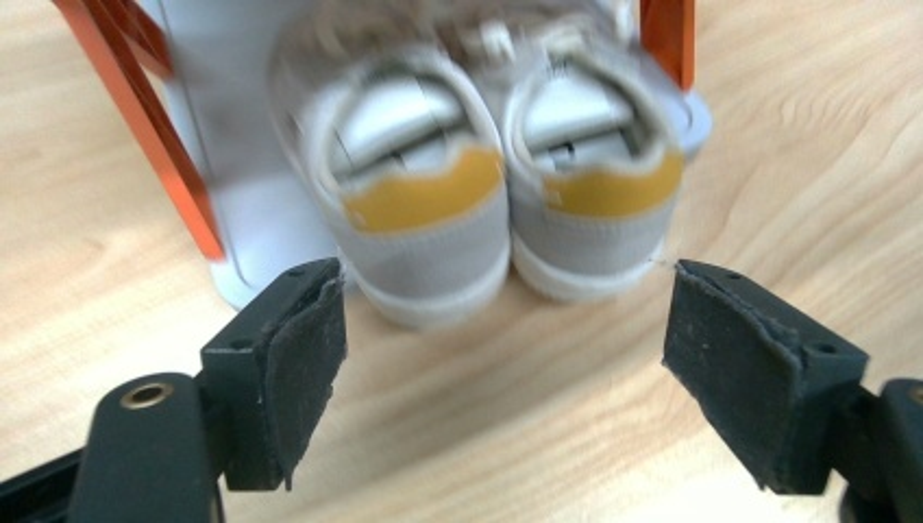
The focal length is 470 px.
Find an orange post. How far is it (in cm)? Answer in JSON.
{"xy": [120, 38], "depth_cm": 16.2}
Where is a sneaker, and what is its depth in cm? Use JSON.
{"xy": [591, 149], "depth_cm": 15.8}
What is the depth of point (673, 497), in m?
0.166
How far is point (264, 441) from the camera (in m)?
0.068
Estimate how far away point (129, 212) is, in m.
0.210
